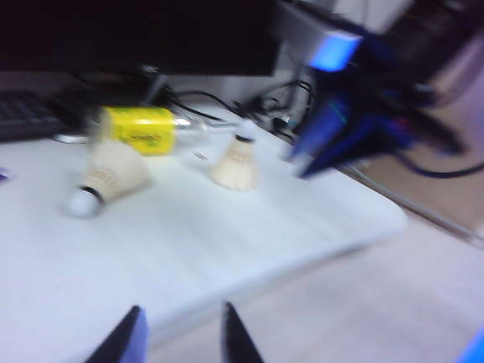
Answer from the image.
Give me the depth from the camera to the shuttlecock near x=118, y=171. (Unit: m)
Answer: 0.389 m, roughly.
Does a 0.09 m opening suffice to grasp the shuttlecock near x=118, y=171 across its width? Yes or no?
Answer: Yes.
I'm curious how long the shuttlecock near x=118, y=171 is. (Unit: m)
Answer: I make the shuttlecock near x=118, y=171 about 0.072 m.
